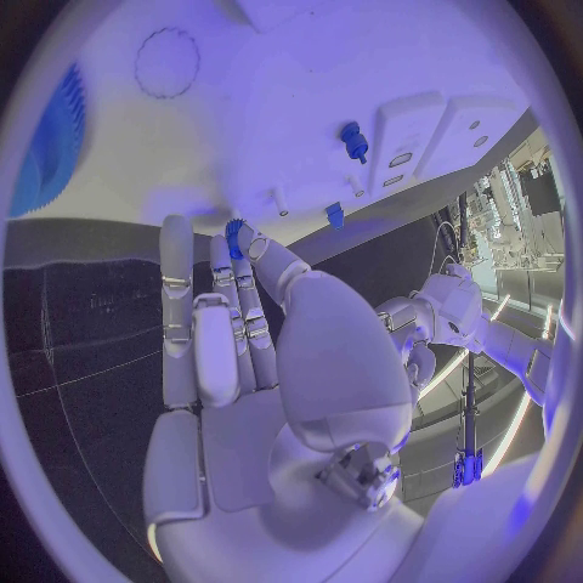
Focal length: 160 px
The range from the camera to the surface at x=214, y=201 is 11.2 cm.
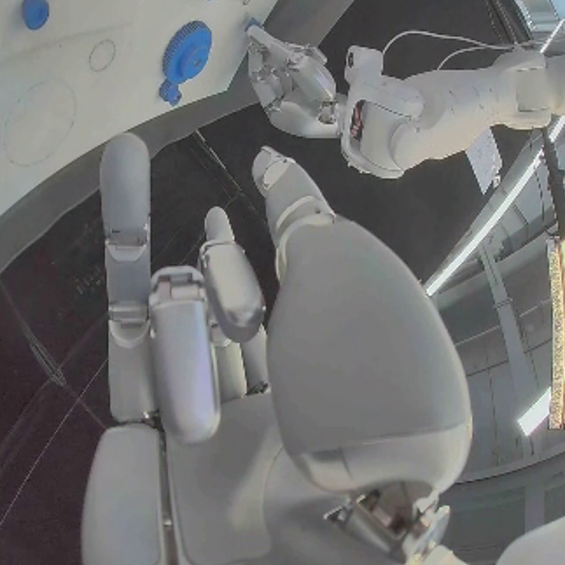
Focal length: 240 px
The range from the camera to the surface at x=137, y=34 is 12.6 cm.
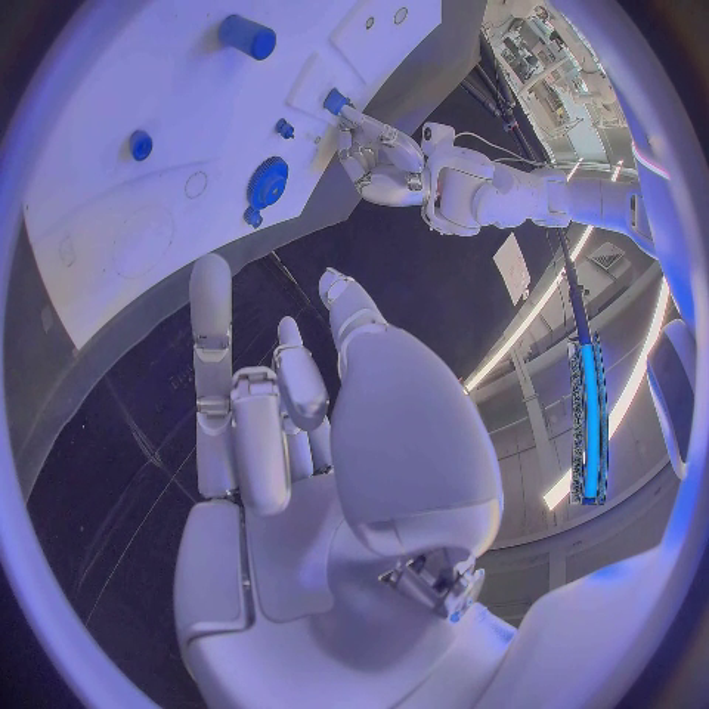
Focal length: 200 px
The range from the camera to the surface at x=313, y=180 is 30.8 cm.
